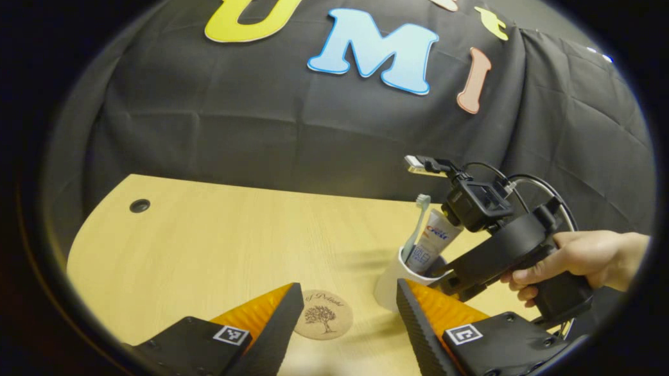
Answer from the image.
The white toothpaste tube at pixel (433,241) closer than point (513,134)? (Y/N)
Y

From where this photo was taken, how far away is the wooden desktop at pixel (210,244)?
31.7 centimeters

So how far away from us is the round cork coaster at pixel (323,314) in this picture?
24.4 centimeters

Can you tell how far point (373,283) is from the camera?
32.8 centimeters

